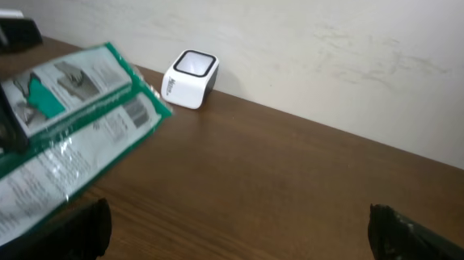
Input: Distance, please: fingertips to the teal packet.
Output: 278 millimetres.
